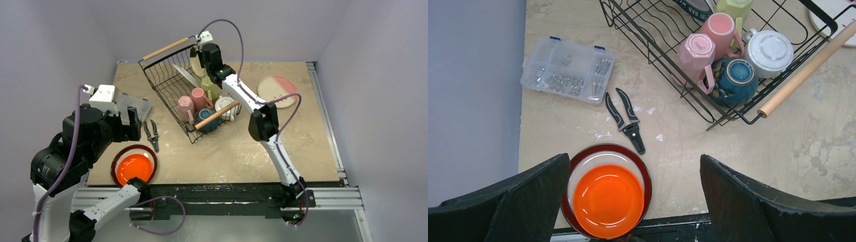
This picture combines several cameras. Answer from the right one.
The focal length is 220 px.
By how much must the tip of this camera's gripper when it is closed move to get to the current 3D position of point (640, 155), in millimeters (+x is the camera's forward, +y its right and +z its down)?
(367, -3, 55)

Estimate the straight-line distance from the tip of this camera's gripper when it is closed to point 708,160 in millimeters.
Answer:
49

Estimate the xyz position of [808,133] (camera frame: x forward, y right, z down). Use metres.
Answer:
(0.529, 0.401, 0.028)

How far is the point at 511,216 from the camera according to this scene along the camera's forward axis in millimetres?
82

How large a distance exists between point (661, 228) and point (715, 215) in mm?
405

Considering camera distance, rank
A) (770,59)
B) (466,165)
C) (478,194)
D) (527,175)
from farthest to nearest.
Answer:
(770,59)
(466,165)
(527,175)
(478,194)

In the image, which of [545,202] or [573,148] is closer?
[545,202]

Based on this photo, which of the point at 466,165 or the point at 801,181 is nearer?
the point at 466,165

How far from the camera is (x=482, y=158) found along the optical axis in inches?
17.15

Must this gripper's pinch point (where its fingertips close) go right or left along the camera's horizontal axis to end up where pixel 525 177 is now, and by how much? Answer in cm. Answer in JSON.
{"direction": "left", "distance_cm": 4.6}

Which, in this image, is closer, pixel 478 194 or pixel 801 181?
pixel 478 194

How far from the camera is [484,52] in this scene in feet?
1.521

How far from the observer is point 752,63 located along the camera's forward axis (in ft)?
1.662

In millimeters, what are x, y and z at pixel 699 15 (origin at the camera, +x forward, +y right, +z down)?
(534, 136, -264)

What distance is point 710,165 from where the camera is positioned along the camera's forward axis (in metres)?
0.124

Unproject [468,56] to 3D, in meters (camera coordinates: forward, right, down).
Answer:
(0.421, -0.345, -0.128)

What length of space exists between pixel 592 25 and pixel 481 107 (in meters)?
0.343

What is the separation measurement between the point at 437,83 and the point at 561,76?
228 millimetres

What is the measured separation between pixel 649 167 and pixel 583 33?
39.8 centimetres

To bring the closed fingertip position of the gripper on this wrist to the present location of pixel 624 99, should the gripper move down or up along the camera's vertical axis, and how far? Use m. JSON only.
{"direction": "up", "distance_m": 0.080}

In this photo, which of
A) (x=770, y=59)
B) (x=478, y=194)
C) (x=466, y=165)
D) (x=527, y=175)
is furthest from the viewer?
(x=770, y=59)

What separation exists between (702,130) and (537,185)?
0.468 m

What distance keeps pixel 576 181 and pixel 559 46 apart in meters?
0.332

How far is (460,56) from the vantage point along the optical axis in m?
0.403

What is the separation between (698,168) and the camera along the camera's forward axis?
1.668 feet

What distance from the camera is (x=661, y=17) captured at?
1.983 ft

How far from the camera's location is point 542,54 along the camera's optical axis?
53.7 centimetres
